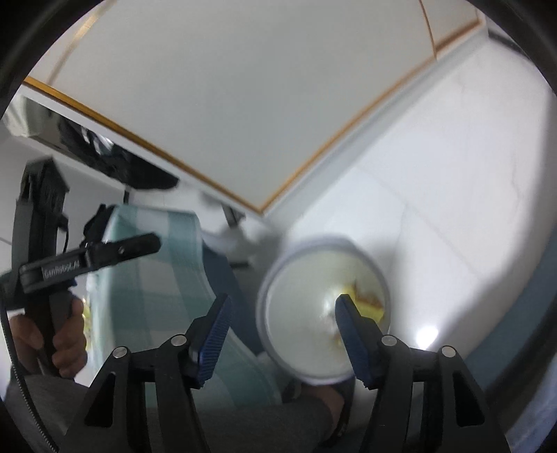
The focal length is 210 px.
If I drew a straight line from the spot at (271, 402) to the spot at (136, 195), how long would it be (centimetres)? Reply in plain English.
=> The distance from the spot at (271, 402) to the spot at (136, 195) is 233.9 centimetres.
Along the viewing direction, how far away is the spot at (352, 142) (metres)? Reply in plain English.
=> The spot at (352, 142) lies at roughly 0.501 metres from the camera.
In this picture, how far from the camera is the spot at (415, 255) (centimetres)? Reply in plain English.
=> Measured from the camera, the spot at (415, 255) is 40.3 centimetres away.
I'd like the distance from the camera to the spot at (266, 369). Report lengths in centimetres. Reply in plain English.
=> From the viewpoint of this photo, the spot at (266, 369) is 30.4 centimetres away.
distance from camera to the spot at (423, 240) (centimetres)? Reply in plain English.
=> From where the picture was taken, the spot at (423, 240) is about 39.8 centimetres away.
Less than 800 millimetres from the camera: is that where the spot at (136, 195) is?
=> no
